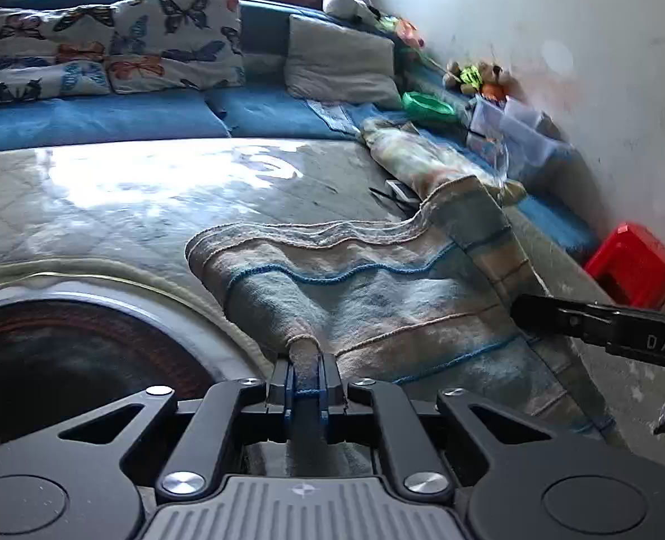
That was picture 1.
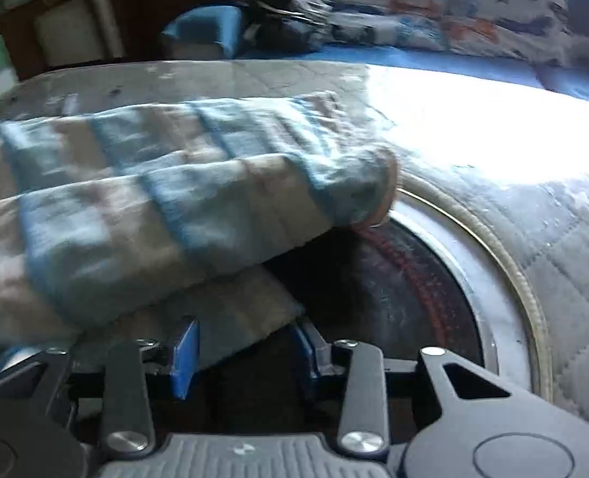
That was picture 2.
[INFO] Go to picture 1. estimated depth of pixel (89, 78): 4.1 feet
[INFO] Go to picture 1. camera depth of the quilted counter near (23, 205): 1.0 feet
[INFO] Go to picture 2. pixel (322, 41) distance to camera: 4.6 feet
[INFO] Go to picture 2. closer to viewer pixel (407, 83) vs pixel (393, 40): pixel (407, 83)
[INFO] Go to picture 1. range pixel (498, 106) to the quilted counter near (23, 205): 6.0 feet
